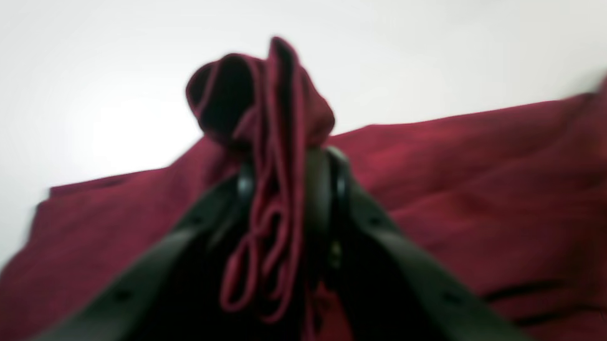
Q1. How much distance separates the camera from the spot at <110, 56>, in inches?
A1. 9.3 in

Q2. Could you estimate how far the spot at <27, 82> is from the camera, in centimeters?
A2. 22.3 cm

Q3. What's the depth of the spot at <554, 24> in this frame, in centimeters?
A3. 27.4 cm

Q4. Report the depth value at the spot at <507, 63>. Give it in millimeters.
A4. 259 mm

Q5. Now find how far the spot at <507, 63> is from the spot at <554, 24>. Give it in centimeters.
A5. 5.7 cm

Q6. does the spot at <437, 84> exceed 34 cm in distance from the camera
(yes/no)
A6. no

